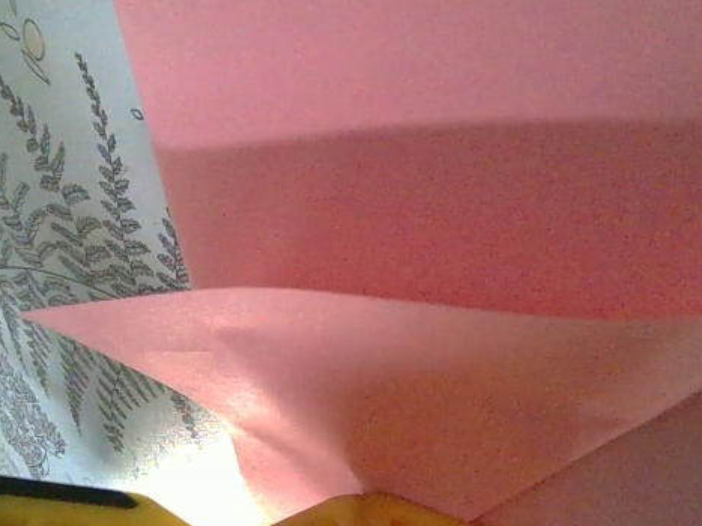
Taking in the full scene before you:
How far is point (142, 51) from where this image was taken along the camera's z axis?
93 mm

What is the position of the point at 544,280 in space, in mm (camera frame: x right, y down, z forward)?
(20, 2, 61)

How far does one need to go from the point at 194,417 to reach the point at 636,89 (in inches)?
3.98

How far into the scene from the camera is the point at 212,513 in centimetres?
12.9

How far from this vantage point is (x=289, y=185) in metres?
0.081

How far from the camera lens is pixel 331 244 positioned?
0.079 m

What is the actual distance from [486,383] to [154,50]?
0.069m

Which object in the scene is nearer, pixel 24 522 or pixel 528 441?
pixel 528 441

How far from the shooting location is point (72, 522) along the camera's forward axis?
4.24 inches

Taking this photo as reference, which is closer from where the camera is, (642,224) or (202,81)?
(642,224)

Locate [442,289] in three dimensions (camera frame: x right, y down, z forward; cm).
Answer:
(1.1, 0.3, 6.9)

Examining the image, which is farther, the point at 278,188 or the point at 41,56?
the point at 41,56

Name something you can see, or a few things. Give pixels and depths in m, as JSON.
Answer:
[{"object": "sheet", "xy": [474, 105], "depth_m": 0.060}]

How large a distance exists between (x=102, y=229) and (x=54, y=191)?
0.019m

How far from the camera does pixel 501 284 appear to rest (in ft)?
0.210

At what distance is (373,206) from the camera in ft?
0.237

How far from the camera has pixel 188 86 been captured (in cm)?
8.8
